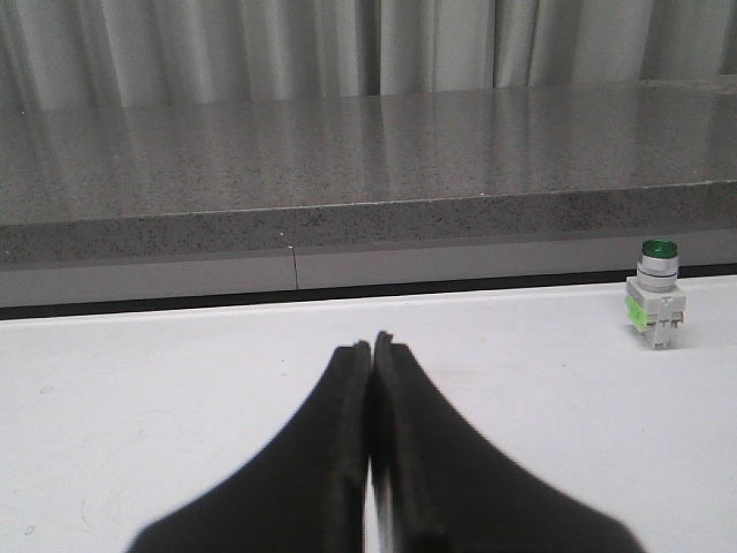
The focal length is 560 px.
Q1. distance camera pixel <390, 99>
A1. 1.049 m.

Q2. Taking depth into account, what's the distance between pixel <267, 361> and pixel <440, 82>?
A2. 0.805 m.

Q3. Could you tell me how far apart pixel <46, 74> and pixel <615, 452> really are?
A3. 1.169 m.

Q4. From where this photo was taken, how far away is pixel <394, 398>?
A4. 0.095 m.

